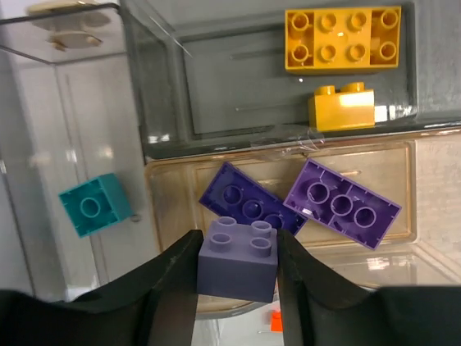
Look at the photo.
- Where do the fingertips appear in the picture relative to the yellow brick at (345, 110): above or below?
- below
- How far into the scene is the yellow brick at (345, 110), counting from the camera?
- about 17.1 centimetres
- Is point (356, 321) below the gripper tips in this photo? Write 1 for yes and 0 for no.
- 1
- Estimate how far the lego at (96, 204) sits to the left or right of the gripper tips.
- left by 9.4 centimetres
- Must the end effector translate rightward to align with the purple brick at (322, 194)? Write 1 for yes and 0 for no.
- 1
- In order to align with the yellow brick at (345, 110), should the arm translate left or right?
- right
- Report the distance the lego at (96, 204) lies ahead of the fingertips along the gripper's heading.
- about 4.7 centimetres
